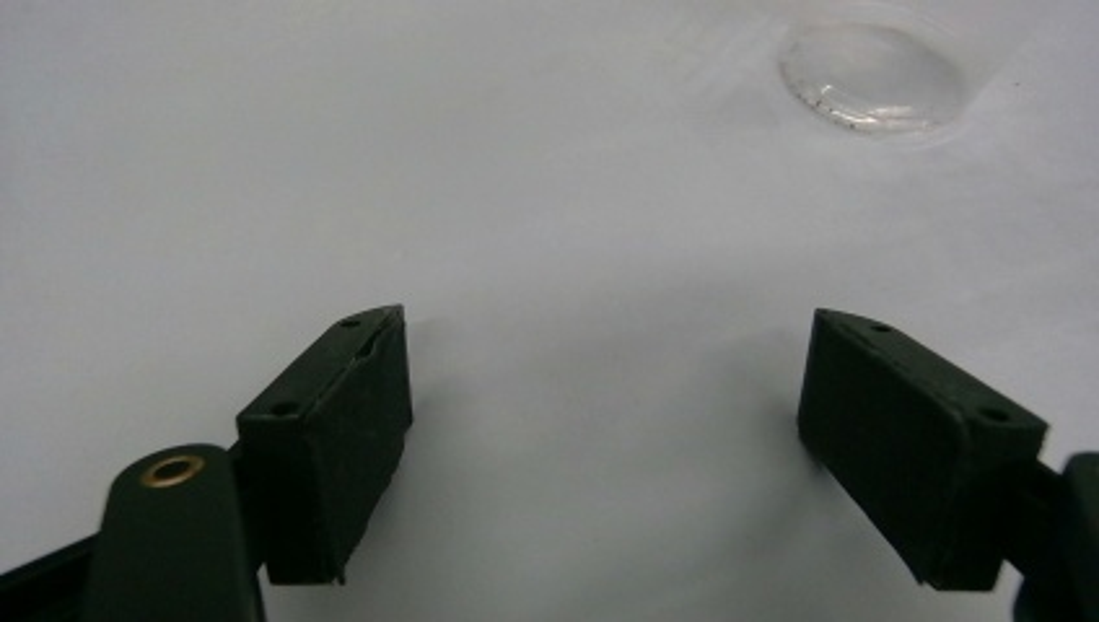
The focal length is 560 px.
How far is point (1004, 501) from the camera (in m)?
0.064
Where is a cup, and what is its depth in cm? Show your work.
Position in the image: (877, 76)
Edge pixels: (781, 66), (999, 66)
Size in pixels = 999 - 781 = 218 px
Real size ~ 6.1 cm
Distance from the camera = focal length * real size / size in pixels = 560 * 6.1 / 218 = 15.7 cm
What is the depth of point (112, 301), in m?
0.121
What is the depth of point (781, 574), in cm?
9.4
